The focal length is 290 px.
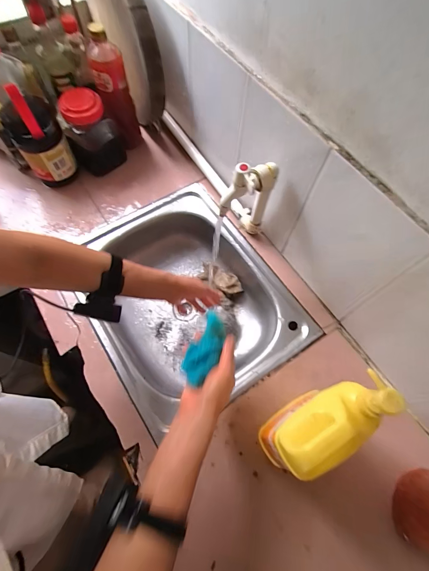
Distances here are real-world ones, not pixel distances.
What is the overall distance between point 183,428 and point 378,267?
39.1 centimetres

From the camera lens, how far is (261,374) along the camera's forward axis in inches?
23.09

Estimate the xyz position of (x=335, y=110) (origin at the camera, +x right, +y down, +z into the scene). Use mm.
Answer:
(167, -241, 405)

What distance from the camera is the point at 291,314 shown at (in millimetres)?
662

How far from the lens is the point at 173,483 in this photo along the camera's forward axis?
34.4 cm

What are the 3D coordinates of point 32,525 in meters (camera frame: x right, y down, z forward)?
(-0.233, 0.308, 0.377)

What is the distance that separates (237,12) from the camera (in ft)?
2.009

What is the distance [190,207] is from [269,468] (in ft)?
1.987

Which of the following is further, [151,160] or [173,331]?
[151,160]

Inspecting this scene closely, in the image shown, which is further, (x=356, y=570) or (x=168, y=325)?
(x=168, y=325)

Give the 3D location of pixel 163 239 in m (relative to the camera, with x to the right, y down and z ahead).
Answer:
(-0.144, -0.131, 0.832)

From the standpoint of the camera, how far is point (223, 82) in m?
0.592

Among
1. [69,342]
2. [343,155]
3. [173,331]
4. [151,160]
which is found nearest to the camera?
[343,155]

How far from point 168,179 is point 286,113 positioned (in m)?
0.408

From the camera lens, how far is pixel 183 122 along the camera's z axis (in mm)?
905

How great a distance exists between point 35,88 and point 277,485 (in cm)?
99.2

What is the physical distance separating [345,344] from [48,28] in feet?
3.152

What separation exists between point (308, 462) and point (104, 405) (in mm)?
376

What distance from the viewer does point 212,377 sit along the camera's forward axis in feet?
1.416

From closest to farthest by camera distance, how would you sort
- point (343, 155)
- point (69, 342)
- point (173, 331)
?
point (343, 155)
point (69, 342)
point (173, 331)

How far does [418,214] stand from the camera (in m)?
0.380

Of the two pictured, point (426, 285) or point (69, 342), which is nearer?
point (426, 285)

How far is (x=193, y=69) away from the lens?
64.9cm
